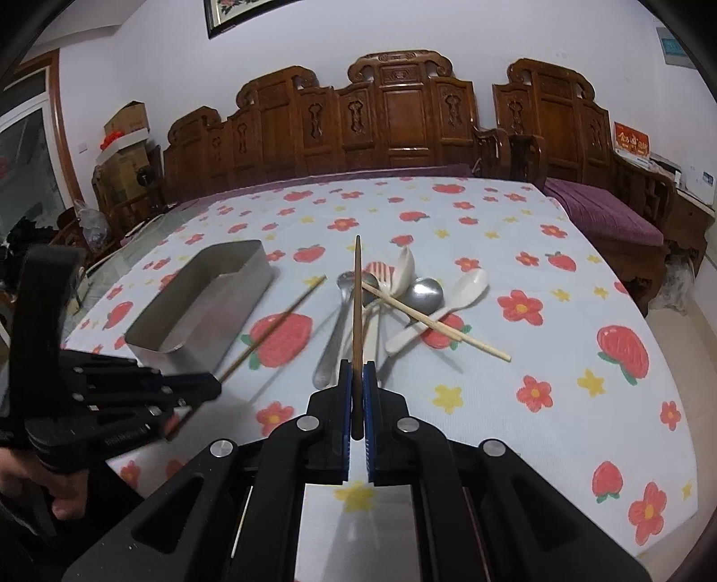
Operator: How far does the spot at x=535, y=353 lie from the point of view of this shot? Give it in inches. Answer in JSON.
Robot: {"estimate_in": 8.5}
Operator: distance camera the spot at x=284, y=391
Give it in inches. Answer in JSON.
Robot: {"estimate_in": 9.0}
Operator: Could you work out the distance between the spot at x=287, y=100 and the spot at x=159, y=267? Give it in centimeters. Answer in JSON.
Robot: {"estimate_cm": 123.7}
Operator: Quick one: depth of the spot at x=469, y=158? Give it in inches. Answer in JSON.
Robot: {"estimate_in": 43.7}
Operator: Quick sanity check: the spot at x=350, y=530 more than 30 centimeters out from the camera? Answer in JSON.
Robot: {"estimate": false}
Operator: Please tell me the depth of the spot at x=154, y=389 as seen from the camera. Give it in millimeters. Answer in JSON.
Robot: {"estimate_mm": 135}
